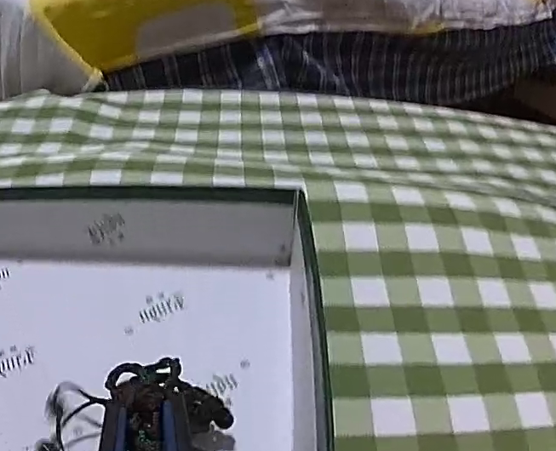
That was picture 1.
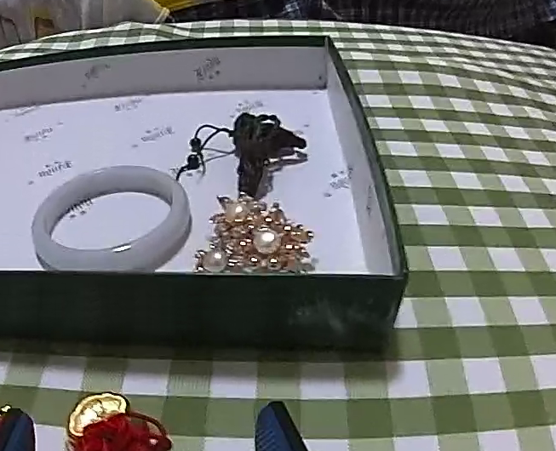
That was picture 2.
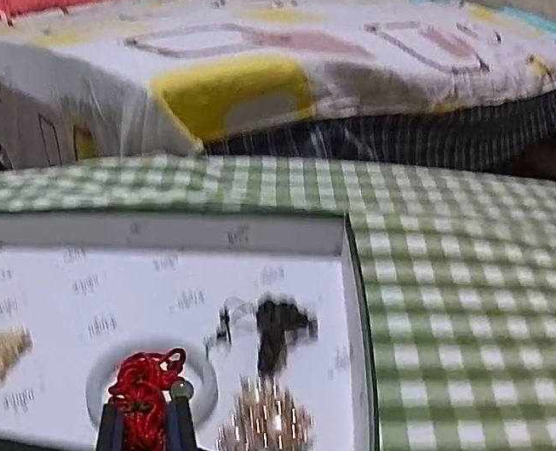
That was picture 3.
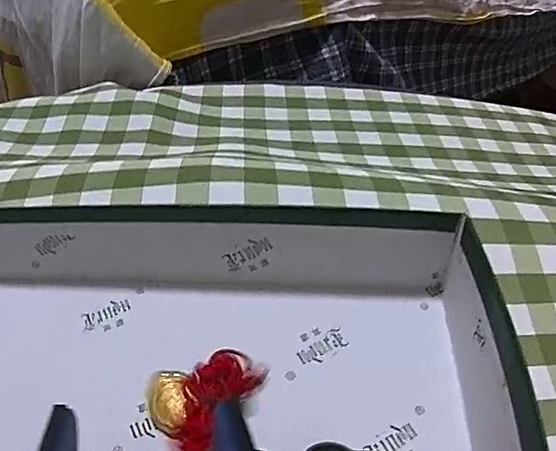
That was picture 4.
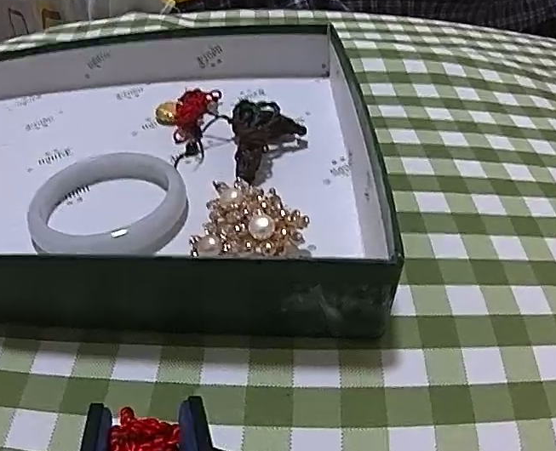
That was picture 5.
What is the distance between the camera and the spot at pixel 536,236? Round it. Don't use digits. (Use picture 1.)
Ten inches.
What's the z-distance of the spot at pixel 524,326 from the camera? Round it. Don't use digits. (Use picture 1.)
Eight inches.
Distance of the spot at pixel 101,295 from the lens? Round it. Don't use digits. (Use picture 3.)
Thirteen inches.
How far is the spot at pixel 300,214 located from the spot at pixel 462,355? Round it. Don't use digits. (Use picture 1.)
Three inches.
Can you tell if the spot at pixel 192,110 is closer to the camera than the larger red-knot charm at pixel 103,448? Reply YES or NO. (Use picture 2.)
NO.
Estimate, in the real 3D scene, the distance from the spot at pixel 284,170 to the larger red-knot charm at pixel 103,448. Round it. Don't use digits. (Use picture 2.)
Six inches.
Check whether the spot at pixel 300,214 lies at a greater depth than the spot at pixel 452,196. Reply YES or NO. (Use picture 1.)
NO.
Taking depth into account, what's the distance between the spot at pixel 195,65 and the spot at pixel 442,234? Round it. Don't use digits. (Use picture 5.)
Eight inches.
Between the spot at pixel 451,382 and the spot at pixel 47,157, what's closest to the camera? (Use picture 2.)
The spot at pixel 451,382.
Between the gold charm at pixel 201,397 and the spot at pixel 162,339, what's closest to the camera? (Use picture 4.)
The gold charm at pixel 201,397.
